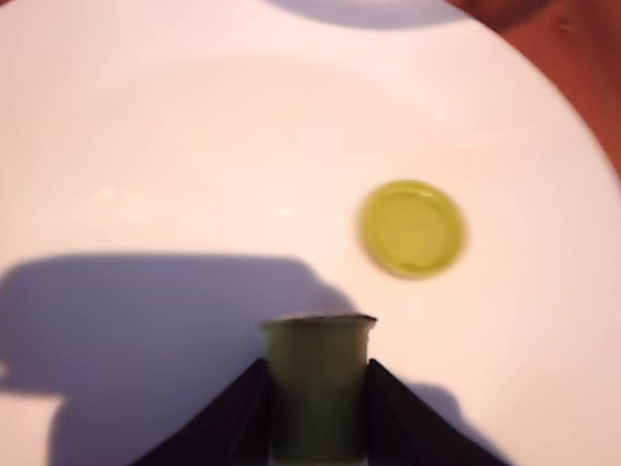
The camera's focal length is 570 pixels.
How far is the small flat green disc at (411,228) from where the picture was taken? The camera sees the small flat green disc at (411,228) at a depth of 166 mm.
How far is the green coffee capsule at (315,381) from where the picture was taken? The camera sees the green coffee capsule at (315,381) at a depth of 114 mm.
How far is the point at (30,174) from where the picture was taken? The camera sees the point at (30,174) at a depth of 150 mm.
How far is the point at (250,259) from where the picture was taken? The camera sees the point at (250,259) at a depth of 156 mm.
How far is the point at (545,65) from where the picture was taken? The camera sees the point at (545,65) at a depth of 211 mm.
